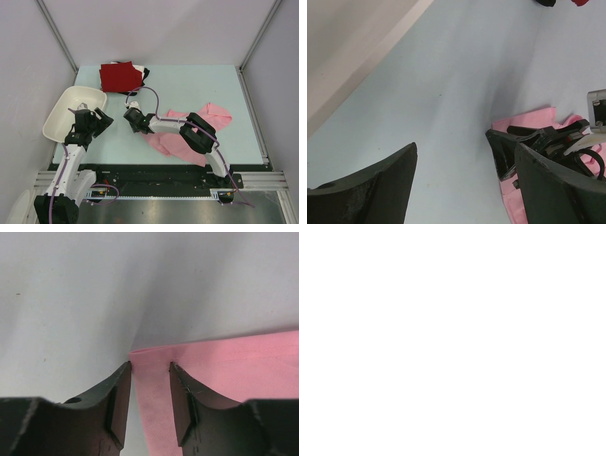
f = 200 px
**Is 54 centimetres more than the distance from the fingertips to the pink t-shirt at <529, 119>?
A. Yes
B. No**
A

